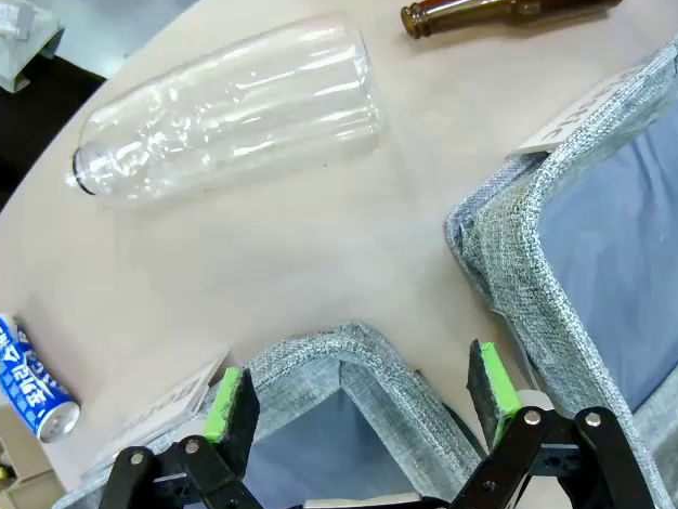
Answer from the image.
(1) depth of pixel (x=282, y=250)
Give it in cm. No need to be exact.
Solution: Pixel (x=282, y=250) sits about 26 cm away.
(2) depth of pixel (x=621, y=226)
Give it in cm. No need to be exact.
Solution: Pixel (x=621, y=226) sits about 22 cm away.
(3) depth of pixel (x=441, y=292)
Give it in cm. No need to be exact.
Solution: Pixel (x=441, y=292) sits about 24 cm away.
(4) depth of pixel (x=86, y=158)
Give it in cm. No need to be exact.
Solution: Pixel (x=86, y=158) sits about 23 cm away.
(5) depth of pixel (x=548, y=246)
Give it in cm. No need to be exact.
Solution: Pixel (x=548, y=246) sits about 23 cm away.
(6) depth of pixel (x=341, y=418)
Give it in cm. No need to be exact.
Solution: Pixel (x=341, y=418) sits about 24 cm away.
